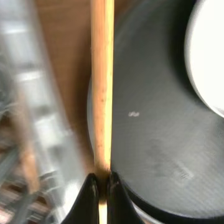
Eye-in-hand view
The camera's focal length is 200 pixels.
> How far away is the round black tray @ <167, 155> from the hand's fingertips?
7.5 inches
